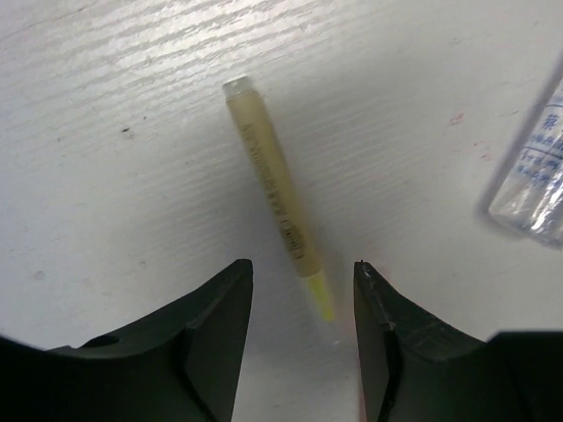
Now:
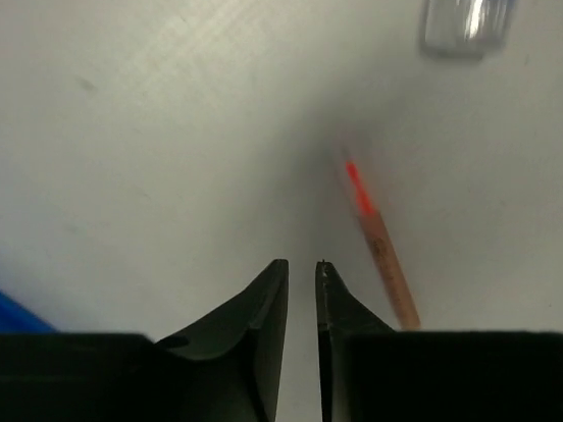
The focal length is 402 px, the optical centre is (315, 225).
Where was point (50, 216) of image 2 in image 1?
[16, 255]
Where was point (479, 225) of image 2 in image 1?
hidden
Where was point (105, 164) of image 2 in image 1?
[110, 220]
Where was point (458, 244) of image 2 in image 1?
hidden
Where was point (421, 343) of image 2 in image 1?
on the gripper
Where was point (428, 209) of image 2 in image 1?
hidden
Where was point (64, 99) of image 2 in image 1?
[93, 138]
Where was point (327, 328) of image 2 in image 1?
on the gripper
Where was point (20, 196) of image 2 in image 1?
out of view
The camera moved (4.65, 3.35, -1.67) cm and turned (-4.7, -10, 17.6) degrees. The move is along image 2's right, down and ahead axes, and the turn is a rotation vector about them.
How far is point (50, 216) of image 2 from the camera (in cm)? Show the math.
Same point in image 1: (16, 255)
Lens distortion: small
Without the rotation = (16, 255) rotated by (4.7, 10, -17.6) degrees = (130, 290)
Parallax in x = 130 − 50 = 80 px
Pixels from centre = 130 − 315 = -185 px
Depth = (focal length × move right − pixels from centre × move ahead) / parallax = (402 × 4.65 − (-185) × (-1.67)) / 80 = (1869.3 − 308.95) / 80 = 1560.35 / 80 = 19.5 cm
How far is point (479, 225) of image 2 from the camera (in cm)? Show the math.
Same point in image 1: hidden, so can't triangulate
Depth by eye ≈ 21.4 cm
